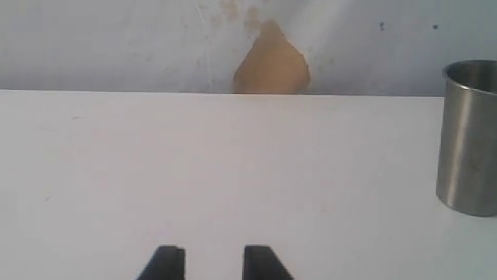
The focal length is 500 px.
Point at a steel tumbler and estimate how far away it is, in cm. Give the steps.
Location: (481, 136)
Edges: (481, 216), (490, 60)
Size in the image = √((490 - 481)² + (216 - 60)²) = 156 px
Real size ≈ 14.1 cm
Depth = focal length × real size / size in the image = 500 × 14.1 / 156 = 45.2 cm
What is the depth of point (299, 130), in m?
0.616
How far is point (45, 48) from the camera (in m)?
0.751
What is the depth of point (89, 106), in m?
0.696
